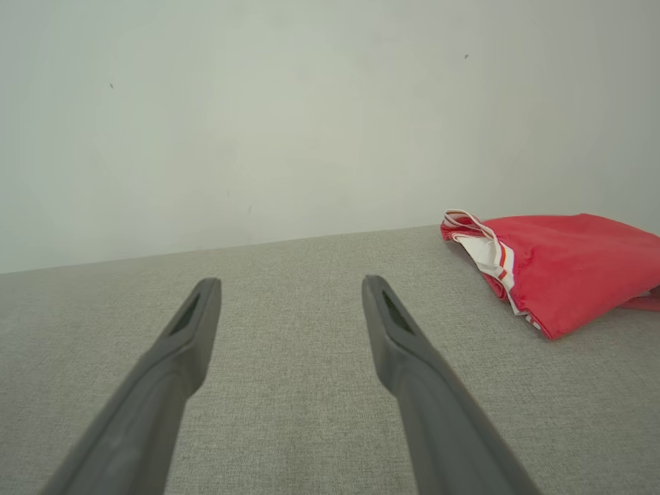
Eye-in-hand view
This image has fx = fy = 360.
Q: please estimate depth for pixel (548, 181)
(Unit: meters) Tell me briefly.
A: 0.645 m.
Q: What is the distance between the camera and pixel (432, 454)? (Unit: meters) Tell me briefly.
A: Roughly 0.065 m from the viewpoint.
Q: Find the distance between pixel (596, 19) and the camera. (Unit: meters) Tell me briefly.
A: Pixel (596, 19) sits about 0.557 m away.
